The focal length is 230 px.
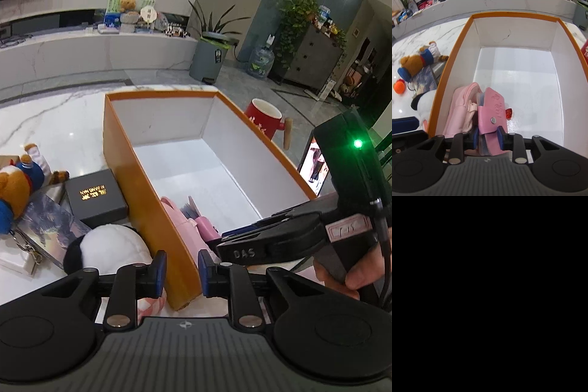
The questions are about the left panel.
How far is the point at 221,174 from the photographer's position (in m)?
0.409

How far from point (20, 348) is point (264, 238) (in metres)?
0.137

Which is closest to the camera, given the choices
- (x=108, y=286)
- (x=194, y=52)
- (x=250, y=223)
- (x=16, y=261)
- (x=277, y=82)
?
(x=108, y=286)

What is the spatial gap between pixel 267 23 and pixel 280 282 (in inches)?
105.84

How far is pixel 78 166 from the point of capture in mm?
330

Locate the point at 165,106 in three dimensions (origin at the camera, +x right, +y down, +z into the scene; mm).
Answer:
(-51, -151, 355)

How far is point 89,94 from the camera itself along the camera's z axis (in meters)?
0.469

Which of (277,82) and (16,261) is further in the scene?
(277,82)

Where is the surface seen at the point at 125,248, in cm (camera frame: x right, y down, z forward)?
(-6.3, 4.7, 19.1)

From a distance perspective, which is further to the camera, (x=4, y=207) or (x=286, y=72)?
(x=286, y=72)

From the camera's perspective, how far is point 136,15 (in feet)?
4.027

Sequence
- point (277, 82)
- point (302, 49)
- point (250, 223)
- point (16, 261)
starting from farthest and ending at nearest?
point (277, 82)
point (302, 49)
point (250, 223)
point (16, 261)

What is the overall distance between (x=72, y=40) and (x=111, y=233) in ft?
5.101

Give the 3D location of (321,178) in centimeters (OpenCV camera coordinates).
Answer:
(23.1, -3.3, 37.0)

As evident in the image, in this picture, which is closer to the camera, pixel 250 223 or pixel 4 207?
pixel 4 207

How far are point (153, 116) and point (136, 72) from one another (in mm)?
1442

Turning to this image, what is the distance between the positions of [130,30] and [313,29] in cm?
198.1

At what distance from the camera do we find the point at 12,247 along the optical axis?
192mm

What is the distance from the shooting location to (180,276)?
0.193 metres

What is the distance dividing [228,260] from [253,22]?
2.535 metres

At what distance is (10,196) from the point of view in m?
0.170

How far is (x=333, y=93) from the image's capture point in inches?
116.58

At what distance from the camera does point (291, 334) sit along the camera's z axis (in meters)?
0.050
